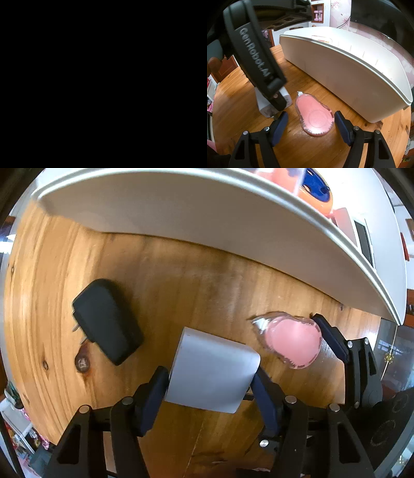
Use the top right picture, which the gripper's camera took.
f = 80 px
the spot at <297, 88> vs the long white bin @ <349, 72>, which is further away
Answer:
the spot at <297, 88>
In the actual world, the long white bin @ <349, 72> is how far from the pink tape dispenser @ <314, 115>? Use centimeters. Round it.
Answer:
7 cm
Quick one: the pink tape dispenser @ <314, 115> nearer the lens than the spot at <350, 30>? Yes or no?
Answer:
yes
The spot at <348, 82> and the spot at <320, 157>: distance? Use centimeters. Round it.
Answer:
11 cm
